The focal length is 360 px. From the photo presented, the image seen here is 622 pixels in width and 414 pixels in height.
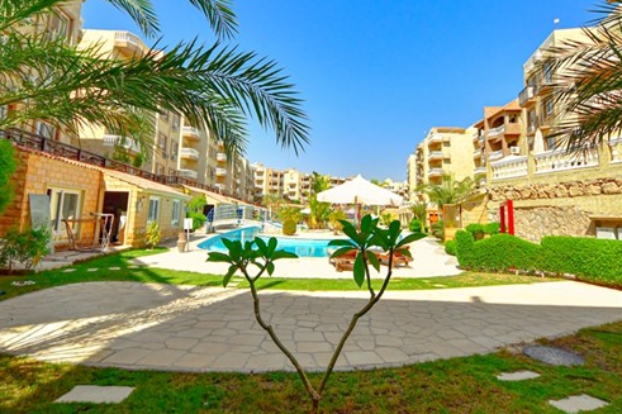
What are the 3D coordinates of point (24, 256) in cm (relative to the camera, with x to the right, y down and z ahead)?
(-723, 116, 939)

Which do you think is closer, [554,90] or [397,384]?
[397,384]

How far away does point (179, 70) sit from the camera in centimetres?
381

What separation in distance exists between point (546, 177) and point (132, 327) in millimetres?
13250

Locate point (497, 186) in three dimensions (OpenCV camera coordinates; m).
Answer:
(7.80, -0.96, 14.71)

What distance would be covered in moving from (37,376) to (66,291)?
15.6 ft

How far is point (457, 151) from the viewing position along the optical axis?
5457cm

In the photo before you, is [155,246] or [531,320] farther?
[155,246]

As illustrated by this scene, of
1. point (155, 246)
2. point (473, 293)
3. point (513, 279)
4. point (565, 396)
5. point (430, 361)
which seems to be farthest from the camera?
point (155, 246)

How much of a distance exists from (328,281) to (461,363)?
554 cm

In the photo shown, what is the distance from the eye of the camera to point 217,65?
12.7ft

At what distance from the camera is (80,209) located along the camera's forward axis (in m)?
15.2

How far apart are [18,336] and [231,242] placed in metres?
5.14

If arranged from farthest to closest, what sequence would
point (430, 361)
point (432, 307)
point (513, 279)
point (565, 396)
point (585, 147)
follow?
point (513, 279)
point (432, 307)
point (585, 147)
point (430, 361)
point (565, 396)

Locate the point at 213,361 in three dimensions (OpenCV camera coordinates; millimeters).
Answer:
(-1173, 1829, 4586)

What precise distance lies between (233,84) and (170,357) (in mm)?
3432

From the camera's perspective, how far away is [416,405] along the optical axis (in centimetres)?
355

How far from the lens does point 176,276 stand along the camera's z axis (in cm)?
1031

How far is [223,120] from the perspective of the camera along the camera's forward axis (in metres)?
4.42

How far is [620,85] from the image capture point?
333cm

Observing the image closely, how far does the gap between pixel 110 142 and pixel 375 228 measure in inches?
1262

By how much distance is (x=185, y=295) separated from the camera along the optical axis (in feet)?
26.9

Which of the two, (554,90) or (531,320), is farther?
(531,320)
